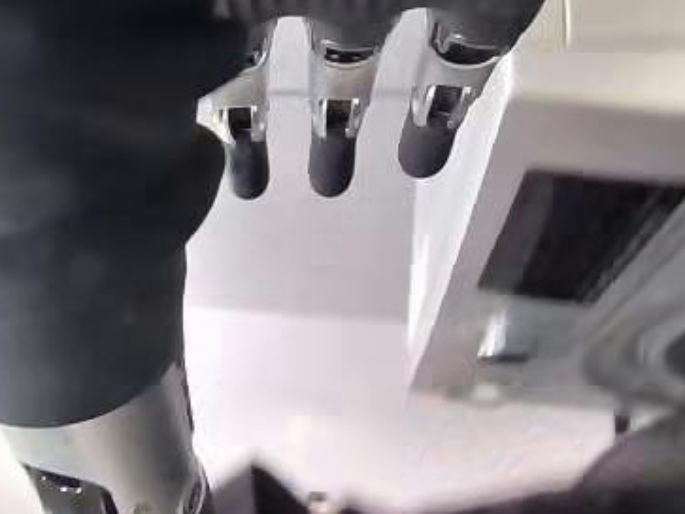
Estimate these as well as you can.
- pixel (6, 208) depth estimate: 5.2 cm.
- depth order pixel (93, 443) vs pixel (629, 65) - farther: Pixel (629, 65).
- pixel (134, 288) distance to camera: 6.4 cm.
